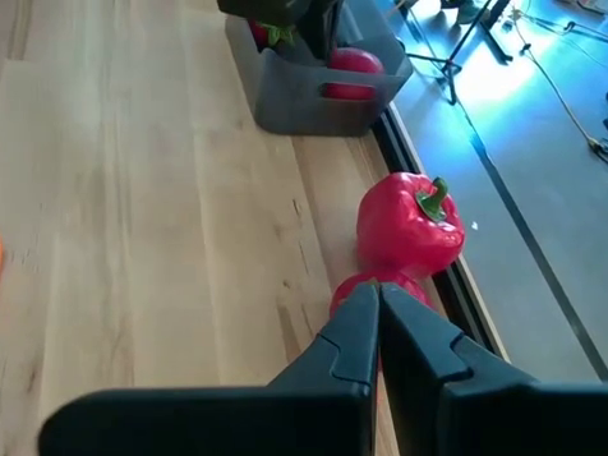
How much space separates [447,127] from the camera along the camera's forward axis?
207.4 centimetres

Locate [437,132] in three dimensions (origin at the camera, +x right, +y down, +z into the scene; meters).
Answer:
(0.669, -0.479, 2.011)

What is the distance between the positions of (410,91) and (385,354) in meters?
2.272

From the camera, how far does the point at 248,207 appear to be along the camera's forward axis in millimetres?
335

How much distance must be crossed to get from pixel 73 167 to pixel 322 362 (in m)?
0.304

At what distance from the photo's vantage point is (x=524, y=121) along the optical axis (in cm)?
236.4

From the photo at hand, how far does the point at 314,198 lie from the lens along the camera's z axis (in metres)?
0.361

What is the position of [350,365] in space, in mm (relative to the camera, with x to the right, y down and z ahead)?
(7, 21, 62)

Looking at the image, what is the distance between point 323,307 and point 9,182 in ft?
0.742

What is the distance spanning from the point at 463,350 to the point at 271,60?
31.2 centimetres

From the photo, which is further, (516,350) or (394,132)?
(516,350)

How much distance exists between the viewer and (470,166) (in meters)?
1.929

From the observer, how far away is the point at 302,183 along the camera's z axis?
0.368 m

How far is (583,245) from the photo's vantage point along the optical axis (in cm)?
183.9

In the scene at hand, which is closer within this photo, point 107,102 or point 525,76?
point 107,102

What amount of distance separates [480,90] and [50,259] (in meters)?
2.624

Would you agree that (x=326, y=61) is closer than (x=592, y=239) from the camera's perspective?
Yes

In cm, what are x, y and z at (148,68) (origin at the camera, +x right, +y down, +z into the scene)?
(-14.0, -14.6, 39.2)

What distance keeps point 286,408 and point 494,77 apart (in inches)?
118.25

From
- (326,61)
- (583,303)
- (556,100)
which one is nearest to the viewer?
(326,61)

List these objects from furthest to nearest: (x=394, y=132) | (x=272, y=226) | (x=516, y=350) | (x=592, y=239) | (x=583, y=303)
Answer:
(x=592, y=239) → (x=583, y=303) → (x=516, y=350) → (x=394, y=132) → (x=272, y=226)

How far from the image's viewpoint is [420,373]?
6.8cm

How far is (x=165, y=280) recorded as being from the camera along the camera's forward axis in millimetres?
283
